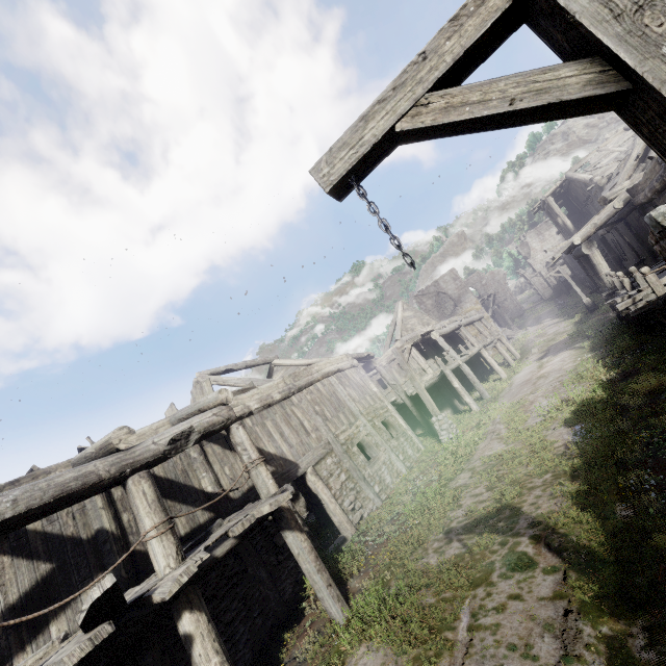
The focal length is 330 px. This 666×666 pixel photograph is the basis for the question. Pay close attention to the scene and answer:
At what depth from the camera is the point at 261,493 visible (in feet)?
23.8

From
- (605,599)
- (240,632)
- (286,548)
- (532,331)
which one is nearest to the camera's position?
(605,599)

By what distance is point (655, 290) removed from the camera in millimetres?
8242

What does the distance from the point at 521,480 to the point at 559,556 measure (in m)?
2.90

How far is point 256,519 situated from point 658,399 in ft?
30.8

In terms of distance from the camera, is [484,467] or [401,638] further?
[484,467]

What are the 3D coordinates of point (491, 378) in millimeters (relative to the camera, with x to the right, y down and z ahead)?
(12465, 3556, 26156)

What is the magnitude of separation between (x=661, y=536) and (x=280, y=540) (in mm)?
7847

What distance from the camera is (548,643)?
360 cm

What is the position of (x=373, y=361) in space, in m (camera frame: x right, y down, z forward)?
(2.24, 1.60, 18.61)

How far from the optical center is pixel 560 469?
6758 mm

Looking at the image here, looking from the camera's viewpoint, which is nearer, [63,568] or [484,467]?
[63,568]

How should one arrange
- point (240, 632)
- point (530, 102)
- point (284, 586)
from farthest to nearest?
point (284, 586) → point (240, 632) → point (530, 102)

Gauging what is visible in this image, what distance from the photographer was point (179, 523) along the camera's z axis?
7742 millimetres

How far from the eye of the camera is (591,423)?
8.19 m

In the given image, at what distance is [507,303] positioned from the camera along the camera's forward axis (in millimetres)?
59125

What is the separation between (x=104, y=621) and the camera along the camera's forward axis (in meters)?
4.48

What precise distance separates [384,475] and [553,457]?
23.1 feet

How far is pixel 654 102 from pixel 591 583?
5.06 meters

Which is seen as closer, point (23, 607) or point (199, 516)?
point (23, 607)

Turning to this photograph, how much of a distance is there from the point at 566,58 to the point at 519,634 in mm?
5475

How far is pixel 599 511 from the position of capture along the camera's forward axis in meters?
5.02

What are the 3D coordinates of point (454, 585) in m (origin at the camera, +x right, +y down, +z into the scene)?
(1.96, 4.08, 5.38)
